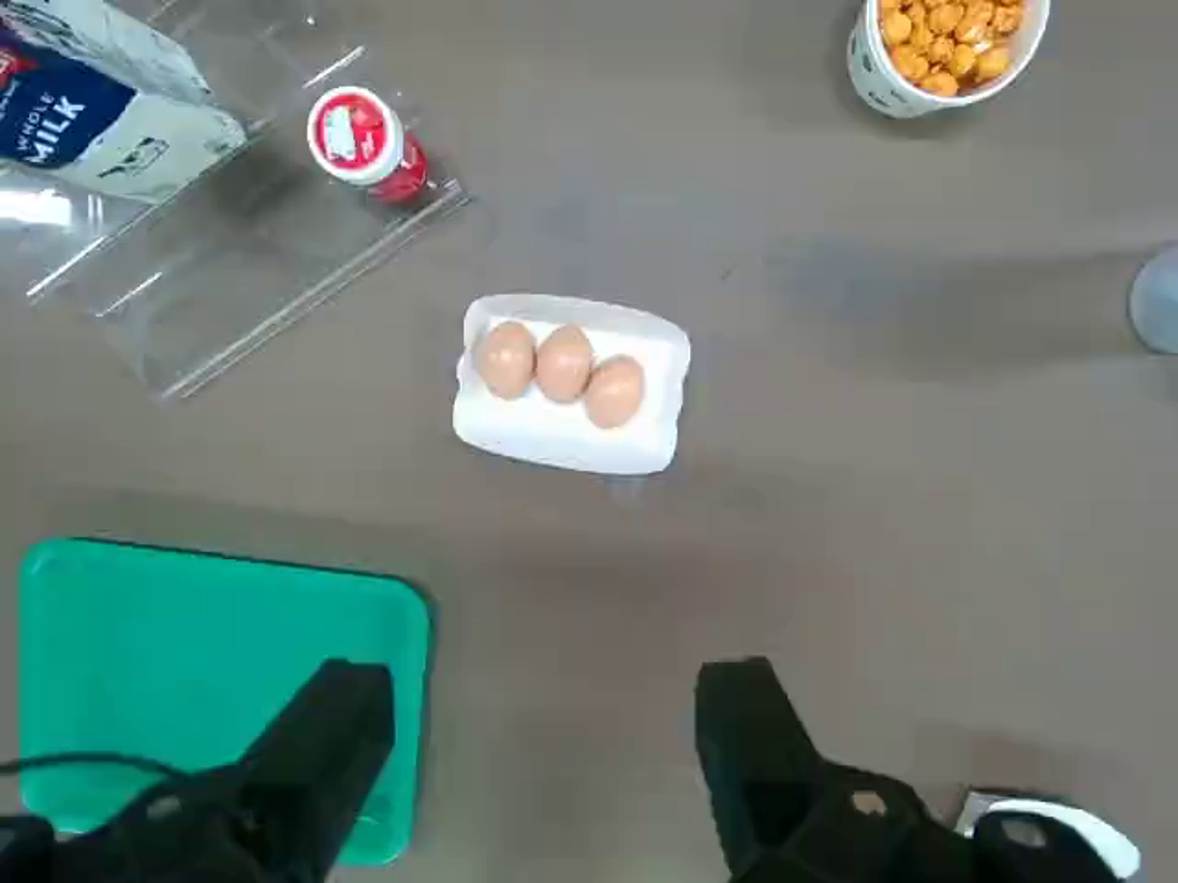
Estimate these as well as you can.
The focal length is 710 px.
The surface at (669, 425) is two centimetres above the table.
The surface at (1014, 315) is zero centimetres above the table.
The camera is fifty-seven centimetres above the table.
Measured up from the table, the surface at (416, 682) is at two centimetres.
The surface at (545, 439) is two centimetres above the table.
